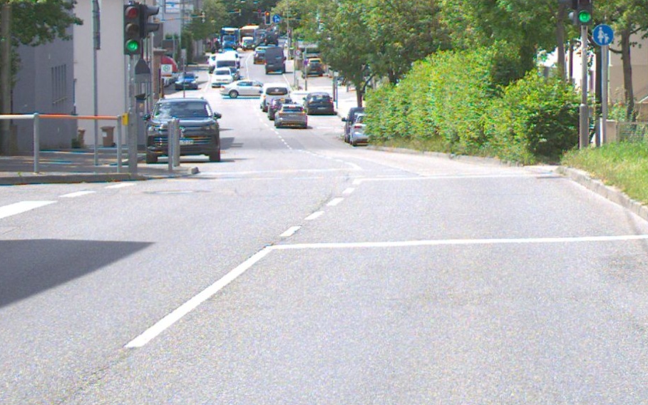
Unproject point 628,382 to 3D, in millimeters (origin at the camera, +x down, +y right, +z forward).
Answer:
(971, 1655, 13266)

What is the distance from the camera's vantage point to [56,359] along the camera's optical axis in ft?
48.3

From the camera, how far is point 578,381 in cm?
1323

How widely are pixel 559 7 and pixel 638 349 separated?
33.2 meters

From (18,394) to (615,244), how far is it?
12.3 m

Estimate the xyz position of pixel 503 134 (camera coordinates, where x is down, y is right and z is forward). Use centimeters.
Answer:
(-155, 413, 5600)

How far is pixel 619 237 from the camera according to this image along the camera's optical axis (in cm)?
2535

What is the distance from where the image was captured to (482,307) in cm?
1777

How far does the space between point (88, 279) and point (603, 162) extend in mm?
17832

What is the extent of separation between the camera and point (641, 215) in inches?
1139

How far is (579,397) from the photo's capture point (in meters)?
12.4

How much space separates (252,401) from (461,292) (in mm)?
6871

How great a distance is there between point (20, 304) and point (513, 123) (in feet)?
116

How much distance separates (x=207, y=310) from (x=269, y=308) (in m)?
0.45

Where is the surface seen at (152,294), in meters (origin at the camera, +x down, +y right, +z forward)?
(0.73, -1.38, 19.75)

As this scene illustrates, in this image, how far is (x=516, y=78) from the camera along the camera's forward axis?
2170 inches

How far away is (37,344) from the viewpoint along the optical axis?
15.7 m

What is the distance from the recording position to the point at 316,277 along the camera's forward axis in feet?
68.9
